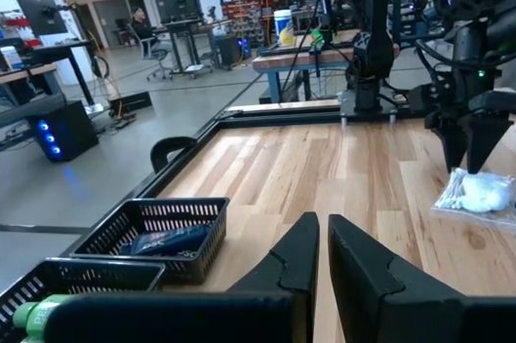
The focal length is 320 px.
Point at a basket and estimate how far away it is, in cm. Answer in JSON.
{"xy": [144, 215], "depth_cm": 43.4}
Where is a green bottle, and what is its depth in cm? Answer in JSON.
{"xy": [31, 313], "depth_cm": 28.4}
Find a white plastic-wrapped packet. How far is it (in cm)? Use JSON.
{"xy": [478, 198], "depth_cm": 39.8}
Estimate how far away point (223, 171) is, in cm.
59.8
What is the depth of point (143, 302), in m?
0.035
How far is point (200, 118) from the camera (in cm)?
369.7
